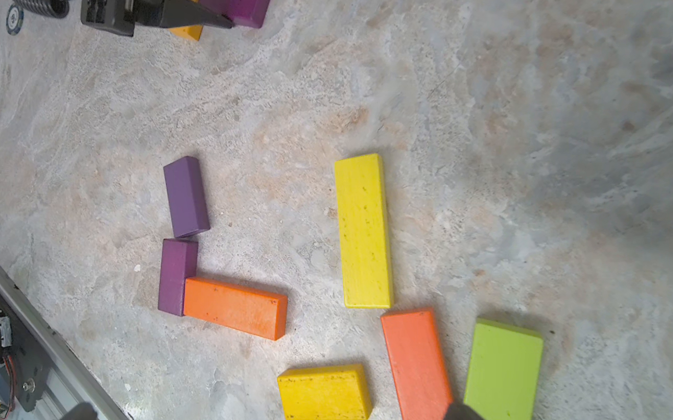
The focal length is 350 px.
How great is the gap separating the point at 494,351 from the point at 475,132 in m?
0.116

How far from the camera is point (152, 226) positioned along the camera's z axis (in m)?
0.313

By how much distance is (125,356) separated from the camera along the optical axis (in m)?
0.318

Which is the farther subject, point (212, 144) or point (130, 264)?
point (130, 264)

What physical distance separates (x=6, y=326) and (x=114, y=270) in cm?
20.1

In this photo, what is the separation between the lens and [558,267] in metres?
0.214

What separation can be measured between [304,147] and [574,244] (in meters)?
0.168

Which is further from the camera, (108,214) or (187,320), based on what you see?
(108,214)

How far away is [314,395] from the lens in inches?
9.32

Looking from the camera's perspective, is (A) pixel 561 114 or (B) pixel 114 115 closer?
(A) pixel 561 114

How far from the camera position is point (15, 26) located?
1.347 ft

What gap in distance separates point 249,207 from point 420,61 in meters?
0.155

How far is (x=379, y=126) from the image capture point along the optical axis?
9.77 inches

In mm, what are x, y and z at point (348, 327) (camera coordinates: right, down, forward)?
(6, 77, 248)

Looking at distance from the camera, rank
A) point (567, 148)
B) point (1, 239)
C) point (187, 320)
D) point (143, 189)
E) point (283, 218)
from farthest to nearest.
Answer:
1. point (1, 239)
2. point (143, 189)
3. point (187, 320)
4. point (283, 218)
5. point (567, 148)

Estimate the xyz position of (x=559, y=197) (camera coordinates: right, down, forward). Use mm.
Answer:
(116, -6, 216)

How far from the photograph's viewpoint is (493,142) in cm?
22.7

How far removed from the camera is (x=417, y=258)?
0.236 m

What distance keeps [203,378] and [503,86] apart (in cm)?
29.6

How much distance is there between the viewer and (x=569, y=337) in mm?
211

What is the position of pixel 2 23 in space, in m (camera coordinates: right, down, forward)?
(-0.478, -0.253, 0.428)

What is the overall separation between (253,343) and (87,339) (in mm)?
218

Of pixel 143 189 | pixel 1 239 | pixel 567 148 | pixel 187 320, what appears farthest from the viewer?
pixel 1 239
